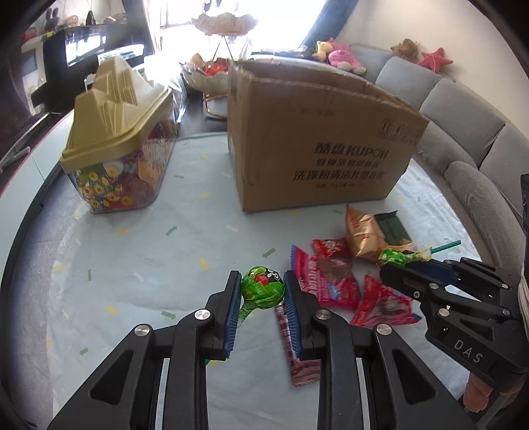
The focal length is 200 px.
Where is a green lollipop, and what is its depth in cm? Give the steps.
Location: (263, 288)
Endpoints: (245, 274), (264, 309)
Size in pixels = √((264 - 245)² + (309 - 274)²) = 40 px
Real size ≈ 2.3 cm
Depth = focal length × real size / size in pixels = 200 × 2.3 / 40 = 11.5 cm
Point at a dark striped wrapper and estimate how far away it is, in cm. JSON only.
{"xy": [301, 372], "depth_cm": 13.1}
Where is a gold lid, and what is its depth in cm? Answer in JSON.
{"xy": [122, 146], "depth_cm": 15.8}
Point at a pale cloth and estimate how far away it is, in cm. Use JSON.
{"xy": [132, 265], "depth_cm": 18.1}
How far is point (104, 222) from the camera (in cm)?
20.8
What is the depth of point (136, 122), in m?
0.170
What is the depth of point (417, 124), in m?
0.166
